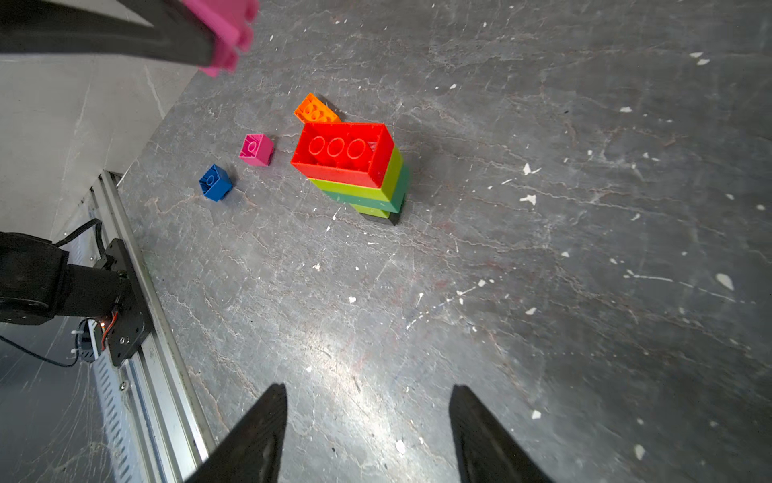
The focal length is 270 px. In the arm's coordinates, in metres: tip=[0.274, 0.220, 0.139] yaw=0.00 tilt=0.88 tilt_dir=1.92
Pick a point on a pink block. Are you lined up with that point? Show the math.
Pink block: pixel (258, 146)
Spot straight below the gripper: (439, 370)
Offset right in the image ≈ -0.199 m
Offset up in the image ≈ 0.231 m
Image right, in the arm's axes = (cos(yaw), sin(yaw)) = (cos(0.00), sin(0.00)) = (1.000, 0.000)
Image up, in the arm's axes = (-sin(yaw), cos(yaw)) = (0.000, 1.000)
Move = offset right · image right + offset up · image up = -0.199 · (1.000, 0.000) + 0.231 · (0.000, 1.000) = (-0.199, 0.231) m
New position = tip + move = (0.274, 0.220) + (-0.199, 0.231) = (0.075, 0.451) m
Distance to move = √((-0.199)² + 0.231²) = 0.305 m
Lined up (within 0.02 m)? 0.305 ≥ 0.02, so no
